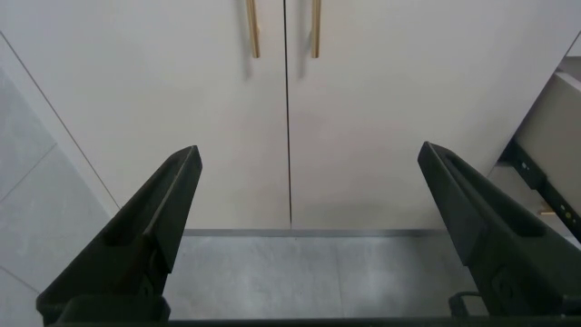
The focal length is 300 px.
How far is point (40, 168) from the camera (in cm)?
46.5
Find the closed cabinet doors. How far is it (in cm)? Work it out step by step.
Position in the image: (363, 117)
Edge pixels: (290, 114), (525, 114)
Apparent size = 525 - 290 = 235 px
True size ≈ 35.6 cm
Distance from the camera = focal length * true size / apparent size = 300 * 35.6 / 235 = 45.4 cm
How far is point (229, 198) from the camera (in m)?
0.554
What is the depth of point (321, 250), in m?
0.711
